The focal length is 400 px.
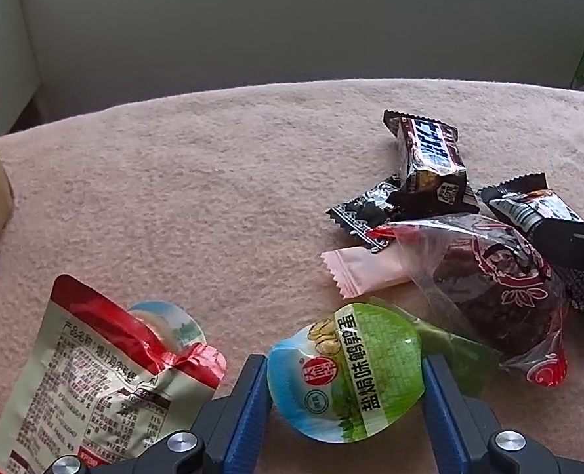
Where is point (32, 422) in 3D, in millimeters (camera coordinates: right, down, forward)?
(-95, 62, 110)

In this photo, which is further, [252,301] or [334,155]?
[334,155]

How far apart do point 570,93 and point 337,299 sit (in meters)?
0.280

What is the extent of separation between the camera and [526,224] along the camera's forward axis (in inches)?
5.69

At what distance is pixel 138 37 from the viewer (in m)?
0.564

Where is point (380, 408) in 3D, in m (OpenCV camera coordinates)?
(0.022, 0.045, 0.098)

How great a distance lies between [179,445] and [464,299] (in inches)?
3.59

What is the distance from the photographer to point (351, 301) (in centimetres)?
14.0

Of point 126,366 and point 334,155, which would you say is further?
point 334,155

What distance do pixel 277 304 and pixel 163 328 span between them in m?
0.042

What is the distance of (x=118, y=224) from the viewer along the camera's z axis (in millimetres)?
170

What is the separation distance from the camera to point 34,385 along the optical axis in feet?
0.378

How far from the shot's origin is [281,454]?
0.107 meters

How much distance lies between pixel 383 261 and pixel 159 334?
8.5 cm

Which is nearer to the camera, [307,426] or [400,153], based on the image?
[307,426]

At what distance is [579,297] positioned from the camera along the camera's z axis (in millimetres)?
126

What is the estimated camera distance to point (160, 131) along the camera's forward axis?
0.706ft

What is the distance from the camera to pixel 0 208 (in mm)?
168

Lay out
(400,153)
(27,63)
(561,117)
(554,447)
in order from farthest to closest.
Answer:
(27,63) → (561,117) → (400,153) → (554,447)

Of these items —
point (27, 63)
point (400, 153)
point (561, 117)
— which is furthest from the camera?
point (27, 63)

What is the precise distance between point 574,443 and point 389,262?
9.7cm

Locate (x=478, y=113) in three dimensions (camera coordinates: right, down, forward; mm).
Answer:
(115, -80, 227)

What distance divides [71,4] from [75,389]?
25.00 inches
